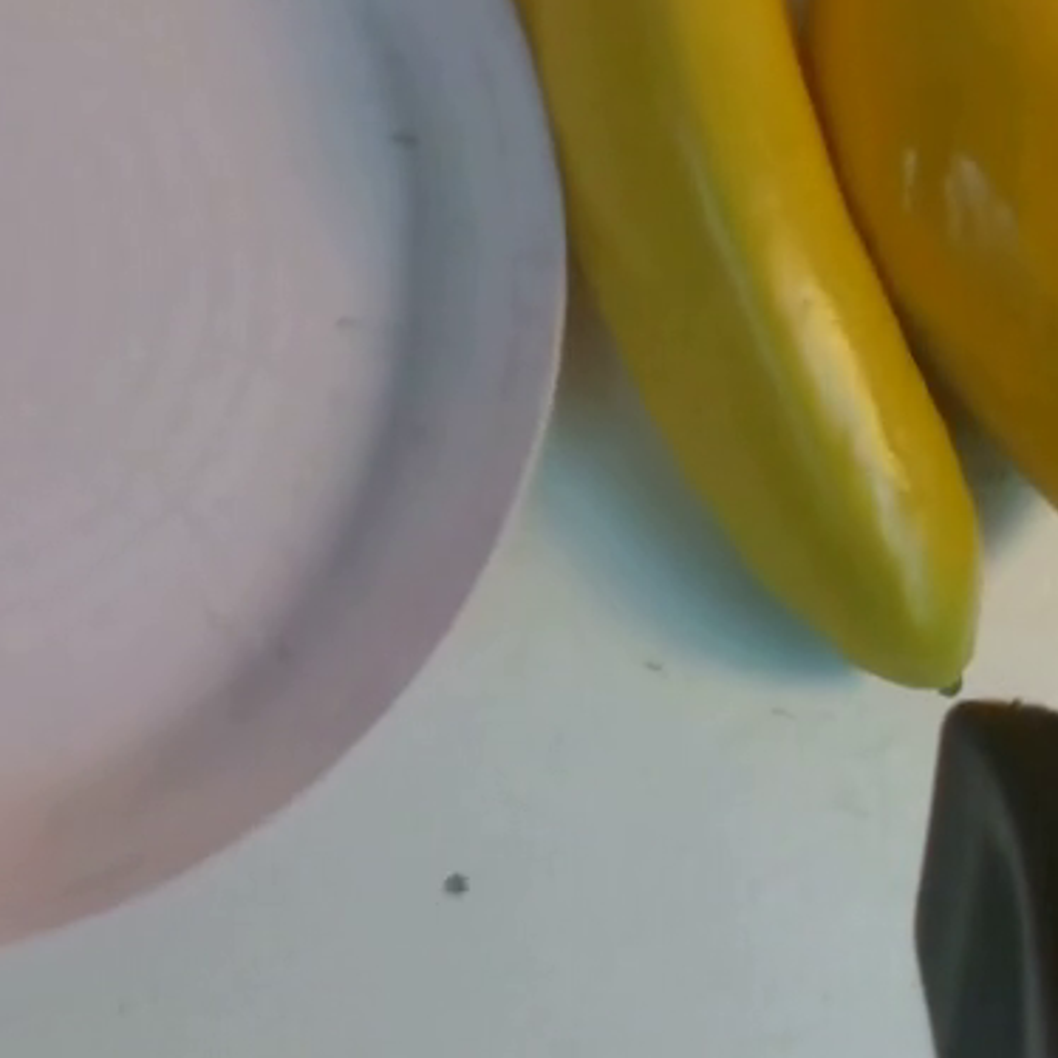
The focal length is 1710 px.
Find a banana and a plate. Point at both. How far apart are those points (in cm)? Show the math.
Banana: pixel (722, 253), depth ≈ 24.2 cm
Plate: pixel (49, 272), depth ≈ 24.6 cm
Offset in the image plane ≈ 9.6 cm
Depth offset = 24.6 - 24.2 = 0.4 cm
Distance = √(offset in the image plane² + depth offset²) = √(9.6² + 0.4²) = 9.6 cm
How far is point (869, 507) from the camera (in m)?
0.247
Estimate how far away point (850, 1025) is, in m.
0.282
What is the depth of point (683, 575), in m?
0.277
